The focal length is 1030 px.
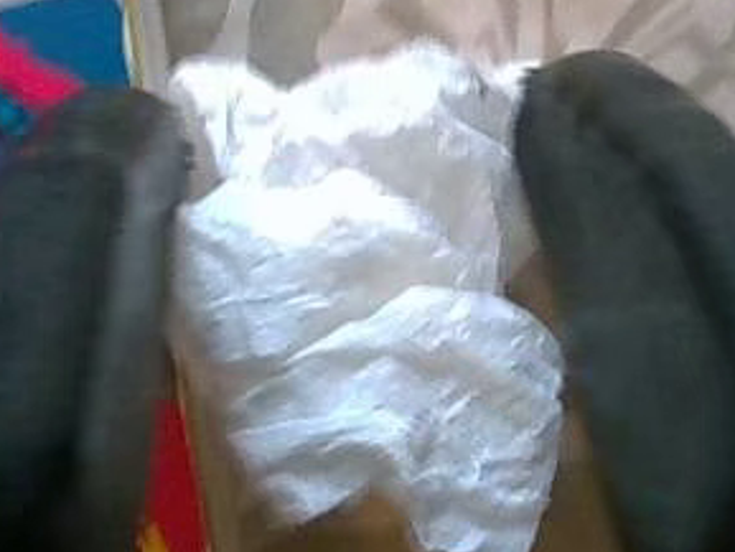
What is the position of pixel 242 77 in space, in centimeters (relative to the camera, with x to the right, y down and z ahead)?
(-1.4, -2.2, 11.3)

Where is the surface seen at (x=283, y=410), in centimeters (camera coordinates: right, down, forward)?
(-0.8, 1.3, 9.9)

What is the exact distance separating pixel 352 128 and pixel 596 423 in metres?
0.04

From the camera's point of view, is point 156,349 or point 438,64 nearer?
point 156,349

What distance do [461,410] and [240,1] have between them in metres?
0.05

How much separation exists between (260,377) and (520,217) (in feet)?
0.10

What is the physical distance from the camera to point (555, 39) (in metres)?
0.11

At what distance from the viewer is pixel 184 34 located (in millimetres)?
113

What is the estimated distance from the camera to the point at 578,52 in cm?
11.4

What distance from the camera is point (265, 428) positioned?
0.10m

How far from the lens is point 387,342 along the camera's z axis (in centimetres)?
9.6

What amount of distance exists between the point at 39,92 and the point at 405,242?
4.2cm

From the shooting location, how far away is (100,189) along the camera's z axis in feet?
0.27

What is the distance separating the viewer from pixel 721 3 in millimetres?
113

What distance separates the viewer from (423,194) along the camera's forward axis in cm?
10.3
